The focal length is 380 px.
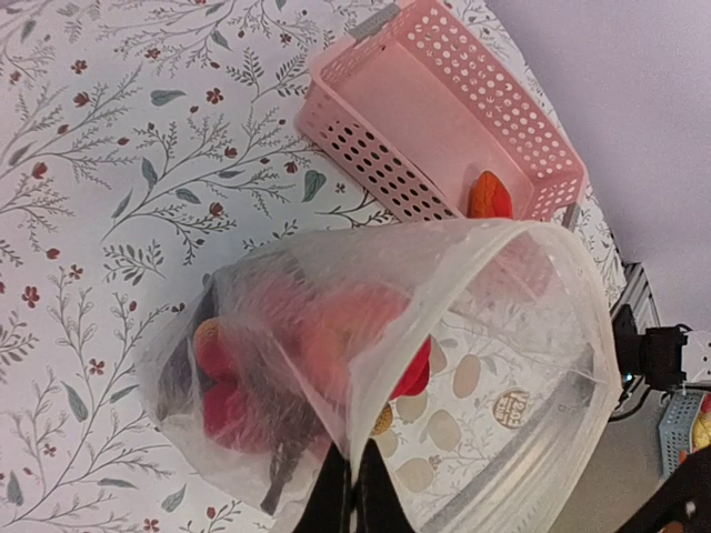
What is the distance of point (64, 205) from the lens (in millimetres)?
245

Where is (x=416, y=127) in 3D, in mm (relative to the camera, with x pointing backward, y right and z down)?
(-390, 69, -146)

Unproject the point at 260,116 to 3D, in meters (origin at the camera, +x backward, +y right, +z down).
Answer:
(-0.325, -0.084, -0.134)

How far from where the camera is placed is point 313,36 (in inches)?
14.25

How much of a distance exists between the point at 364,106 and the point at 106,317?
1.022 feet

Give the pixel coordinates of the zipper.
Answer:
[513, 460]

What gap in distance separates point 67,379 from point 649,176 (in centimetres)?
80.6

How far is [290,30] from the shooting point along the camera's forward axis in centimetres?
35.2

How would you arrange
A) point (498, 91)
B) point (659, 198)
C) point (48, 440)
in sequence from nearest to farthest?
1. point (48, 440)
2. point (498, 91)
3. point (659, 198)

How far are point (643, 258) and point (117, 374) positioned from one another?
0.82 metres

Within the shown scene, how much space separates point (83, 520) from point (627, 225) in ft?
2.84

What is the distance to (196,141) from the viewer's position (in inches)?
11.71

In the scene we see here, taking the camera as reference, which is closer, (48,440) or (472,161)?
(48,440)

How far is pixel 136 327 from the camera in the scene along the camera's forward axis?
0.845ft

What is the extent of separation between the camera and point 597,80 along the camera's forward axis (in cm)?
47.6

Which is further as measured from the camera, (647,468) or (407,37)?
(647,468)

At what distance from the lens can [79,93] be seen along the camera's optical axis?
0.843 feet

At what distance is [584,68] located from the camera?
48.1 centimetres
